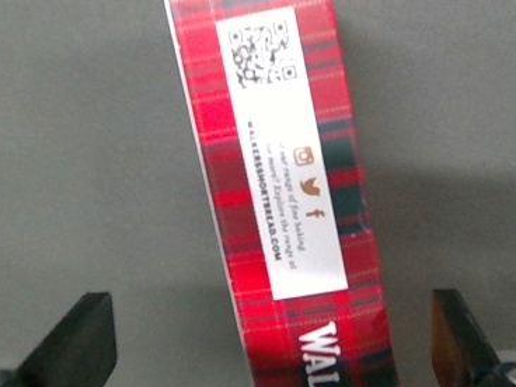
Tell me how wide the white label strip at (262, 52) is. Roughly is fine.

That'd be about 2 centimeters.

